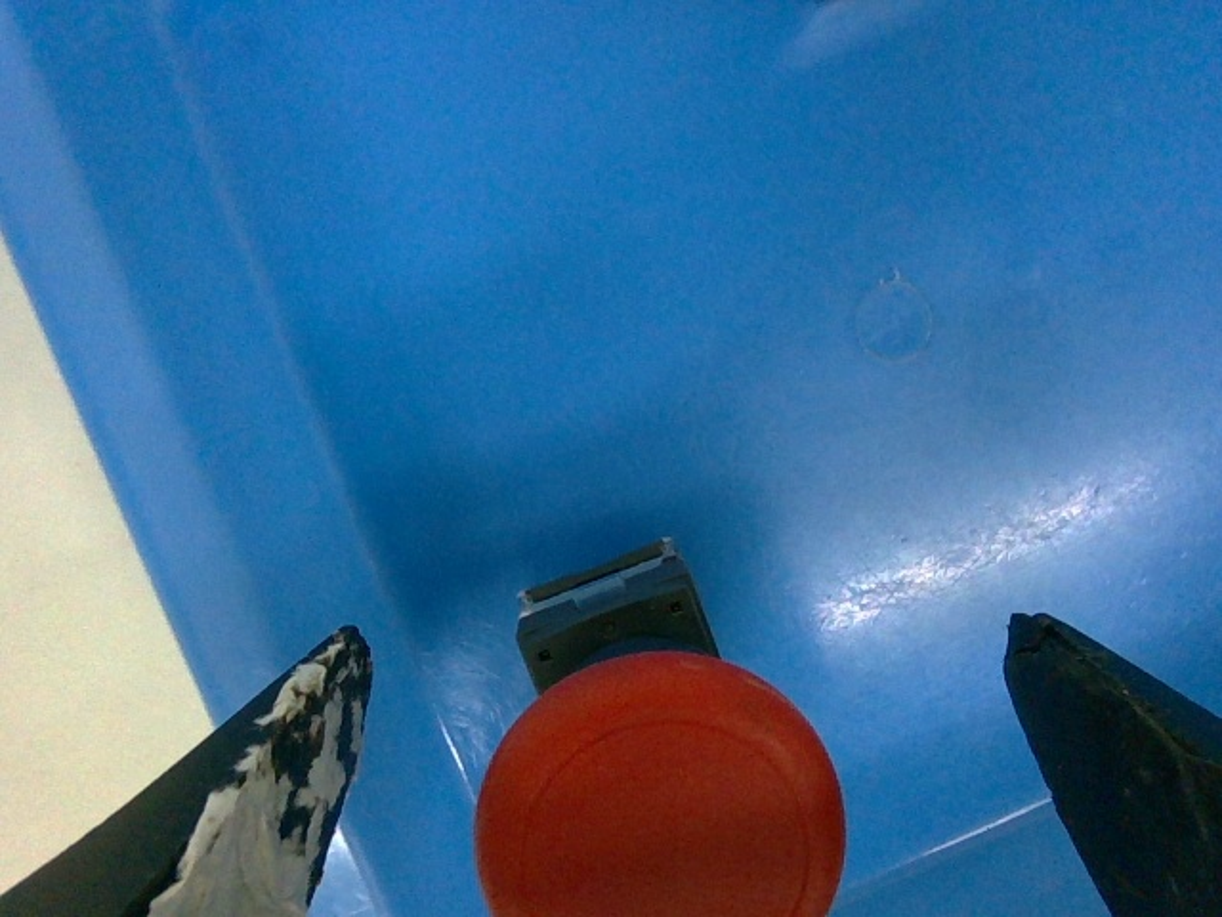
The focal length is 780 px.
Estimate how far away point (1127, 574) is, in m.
0.156
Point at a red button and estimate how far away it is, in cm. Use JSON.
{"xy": [659, 784], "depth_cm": 7.8}
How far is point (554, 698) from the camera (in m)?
0.082
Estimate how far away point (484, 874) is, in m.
0.078
